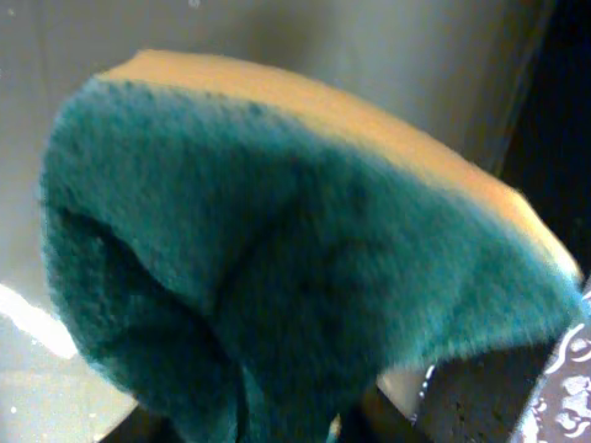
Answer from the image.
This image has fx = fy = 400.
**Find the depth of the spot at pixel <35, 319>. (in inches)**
Close to 5.1in.

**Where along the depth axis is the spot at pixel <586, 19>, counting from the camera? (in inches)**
I'd say 3.6in.

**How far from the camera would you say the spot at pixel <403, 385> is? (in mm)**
Roughly 145mm.

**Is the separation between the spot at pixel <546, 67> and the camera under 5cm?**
no

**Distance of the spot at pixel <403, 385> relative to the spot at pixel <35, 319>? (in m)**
About 0.130m.

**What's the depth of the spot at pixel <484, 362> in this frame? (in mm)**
Somewhere near 116mm.

